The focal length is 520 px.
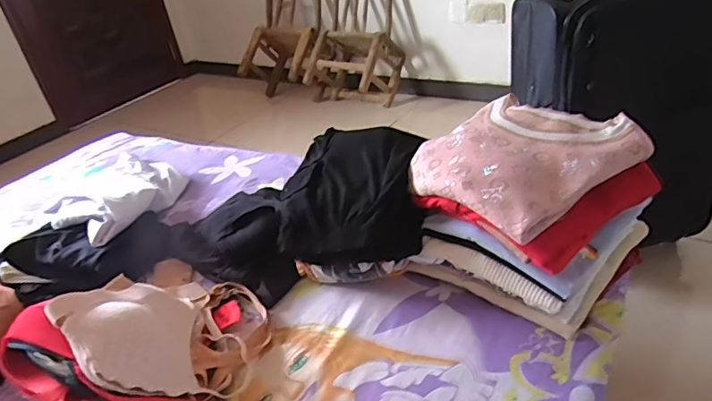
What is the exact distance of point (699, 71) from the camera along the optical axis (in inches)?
47.33

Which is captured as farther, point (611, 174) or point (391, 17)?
point (391, 17)

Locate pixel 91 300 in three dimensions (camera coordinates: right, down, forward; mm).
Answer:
(-319, 121, 623)

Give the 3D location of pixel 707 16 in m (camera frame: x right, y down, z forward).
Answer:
(0.772, -0.403, 1.131)

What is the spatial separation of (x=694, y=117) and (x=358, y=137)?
955 millimetres

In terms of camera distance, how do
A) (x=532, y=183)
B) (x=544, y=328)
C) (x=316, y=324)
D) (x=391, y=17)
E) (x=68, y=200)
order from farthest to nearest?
(x=391, y=17) > (x=68, y=200) > (x=316, y=324) > (x=544, y=328) > (x=532, y=183)

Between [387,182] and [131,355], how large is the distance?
0.387 metres

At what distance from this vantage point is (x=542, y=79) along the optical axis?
116.6 cm

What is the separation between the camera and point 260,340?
743mm

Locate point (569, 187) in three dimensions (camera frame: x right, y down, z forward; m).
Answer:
(0.245, -0.015, 0.593)

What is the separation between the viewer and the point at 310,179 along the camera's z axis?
0.805 metres

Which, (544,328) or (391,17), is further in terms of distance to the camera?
(391,17)

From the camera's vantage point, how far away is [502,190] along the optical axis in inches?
23.31

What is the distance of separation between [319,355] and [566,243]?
0.350 metres

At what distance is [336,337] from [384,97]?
192.0cm

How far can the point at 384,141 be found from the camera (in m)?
0.799

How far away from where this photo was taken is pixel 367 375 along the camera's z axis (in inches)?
25.55

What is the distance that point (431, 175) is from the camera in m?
0.669

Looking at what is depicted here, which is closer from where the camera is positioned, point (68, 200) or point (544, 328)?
point (544, 328)

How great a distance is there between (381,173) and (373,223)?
0.092 meters

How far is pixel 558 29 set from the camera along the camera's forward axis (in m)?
1.065

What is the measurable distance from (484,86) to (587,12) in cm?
144.3

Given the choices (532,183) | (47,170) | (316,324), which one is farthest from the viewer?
(47,170)
